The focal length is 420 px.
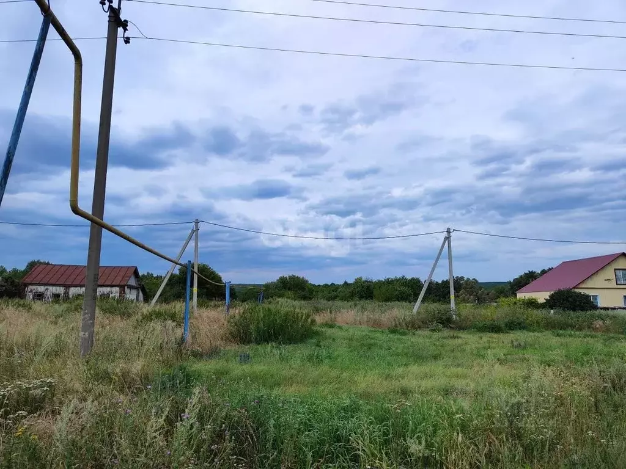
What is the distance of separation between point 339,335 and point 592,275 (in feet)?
112

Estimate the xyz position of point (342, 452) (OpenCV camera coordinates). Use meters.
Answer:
(0.23, 1.76, 3.40)

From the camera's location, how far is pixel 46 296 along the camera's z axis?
40.3m

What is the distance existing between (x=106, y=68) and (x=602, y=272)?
42840mm

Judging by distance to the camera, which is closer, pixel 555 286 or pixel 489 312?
pixel 489 312

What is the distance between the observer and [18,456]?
280 centimetres

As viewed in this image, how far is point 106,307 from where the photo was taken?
15.0 m

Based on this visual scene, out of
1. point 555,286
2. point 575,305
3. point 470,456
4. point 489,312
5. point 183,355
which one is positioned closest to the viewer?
point 470,456

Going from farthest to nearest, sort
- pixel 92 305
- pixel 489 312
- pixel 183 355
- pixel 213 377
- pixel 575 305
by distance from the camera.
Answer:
1. pixel 575 305
2. pixel 489 312
3. pixel 183 355
4. pixel 92 305
5. pixel 213 377

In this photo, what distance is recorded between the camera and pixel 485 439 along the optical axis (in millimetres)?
3404

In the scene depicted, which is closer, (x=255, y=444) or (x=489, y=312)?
(x=255, y=444)

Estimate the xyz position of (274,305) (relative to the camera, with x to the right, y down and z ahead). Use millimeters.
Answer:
(-1330, 2479, 14609)

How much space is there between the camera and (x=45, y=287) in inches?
1619

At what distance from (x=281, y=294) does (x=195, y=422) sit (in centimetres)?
4471

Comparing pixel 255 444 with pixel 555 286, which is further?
pixel 555 286

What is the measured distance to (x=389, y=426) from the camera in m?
3.62

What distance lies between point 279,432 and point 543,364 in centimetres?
576

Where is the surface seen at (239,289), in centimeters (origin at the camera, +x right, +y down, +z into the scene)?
(-698, 524, 3975)

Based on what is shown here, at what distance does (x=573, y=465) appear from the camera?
3.06 meters

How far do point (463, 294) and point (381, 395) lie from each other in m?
53.4

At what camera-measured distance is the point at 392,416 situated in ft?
12.4

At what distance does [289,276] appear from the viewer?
2176 inches

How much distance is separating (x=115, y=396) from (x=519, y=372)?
18.6ft
